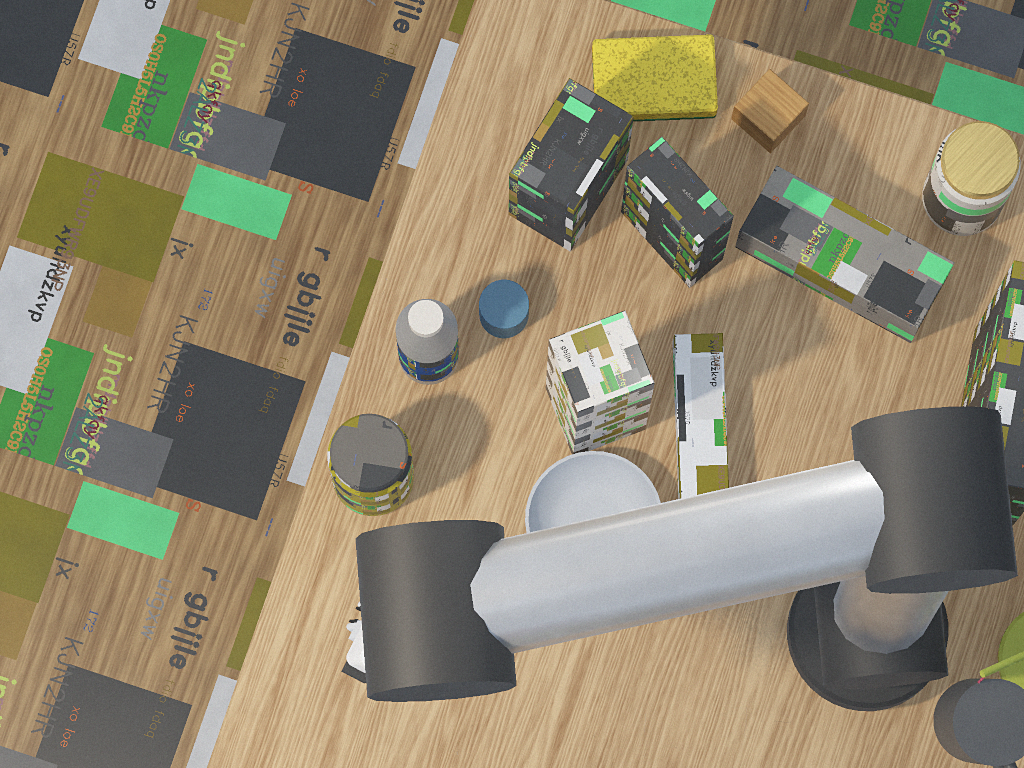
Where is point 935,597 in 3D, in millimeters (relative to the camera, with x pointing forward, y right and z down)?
(3137, 322, 162)

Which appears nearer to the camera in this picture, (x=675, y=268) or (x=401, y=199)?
(x=675, y=268)

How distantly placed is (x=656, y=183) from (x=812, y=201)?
0.178 m

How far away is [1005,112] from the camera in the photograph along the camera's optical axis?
450.7cm

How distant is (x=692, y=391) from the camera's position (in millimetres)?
3637

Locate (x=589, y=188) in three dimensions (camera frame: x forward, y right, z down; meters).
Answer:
(3.556, 0.067, -0.169)

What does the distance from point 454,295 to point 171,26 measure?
0.943 m

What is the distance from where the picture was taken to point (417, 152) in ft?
14.749

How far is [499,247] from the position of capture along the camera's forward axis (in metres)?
3.700

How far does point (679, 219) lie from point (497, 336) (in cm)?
24.0

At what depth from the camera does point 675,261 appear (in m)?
3.658

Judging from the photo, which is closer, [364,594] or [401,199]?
[364,594]

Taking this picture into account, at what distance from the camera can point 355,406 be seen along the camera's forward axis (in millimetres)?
3672

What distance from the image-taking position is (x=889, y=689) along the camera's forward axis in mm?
3591

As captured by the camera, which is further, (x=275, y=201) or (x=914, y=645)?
(x=275, y=201)

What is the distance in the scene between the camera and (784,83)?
3680 mm

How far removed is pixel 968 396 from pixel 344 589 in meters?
0.574
